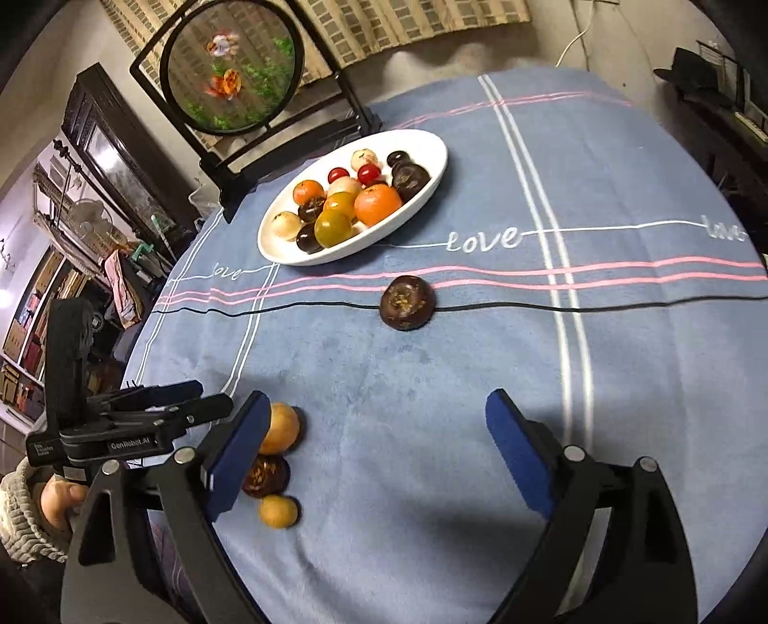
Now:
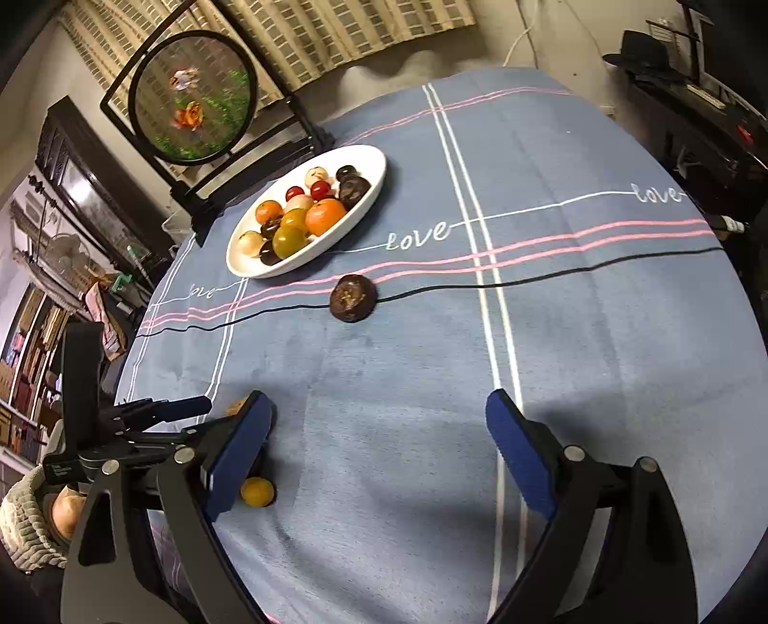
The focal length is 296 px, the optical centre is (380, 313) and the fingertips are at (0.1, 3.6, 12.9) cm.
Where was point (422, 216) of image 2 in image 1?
[488, 217]
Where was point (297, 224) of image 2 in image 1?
[343, 209]
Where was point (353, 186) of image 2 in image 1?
[410, 174]
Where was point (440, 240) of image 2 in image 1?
[509, 247]
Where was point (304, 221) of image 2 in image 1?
[351, 206]
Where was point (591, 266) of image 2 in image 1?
[668, 301]
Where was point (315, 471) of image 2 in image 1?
[350, 499]
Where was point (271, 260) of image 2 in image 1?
[310, 247]
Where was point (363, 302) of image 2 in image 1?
[422, 310]
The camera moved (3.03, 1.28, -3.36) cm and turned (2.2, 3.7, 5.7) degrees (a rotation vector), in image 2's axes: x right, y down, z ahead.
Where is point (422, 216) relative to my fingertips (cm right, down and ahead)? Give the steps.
Same point in image 1: (488, 217)
Lens distortion: too large to triangulate
Depth ≈ 28.5 cm
Right of the camera ≈ 4.2 cm
Down from the camera ≈ -9.8 cm
From the fingertips = (right, down, depth) − fingertips = (4.2, -9.8, 28.5) − (0.1, 3.6, 12.9) = (4.1, -13.4, 15.6) cm
Is that point where the fingertips would close? no
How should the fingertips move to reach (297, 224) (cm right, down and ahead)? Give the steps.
Same point in image 1: (343, 209)
Lens distortion: too large to triangulate
Depth ≈ 32.9 cm
Right of the camera ≈ -9.9 cm
Down from the camera ≈ -10.5 cm
From the fingertips = (right, down, depth) − fingertips = (-9.9, -10.5, 32.9) − (0.1, 3.6, 12.9) = (-10.0, -14.1, 20.0) cm
Is that point where the fingertips would close? no
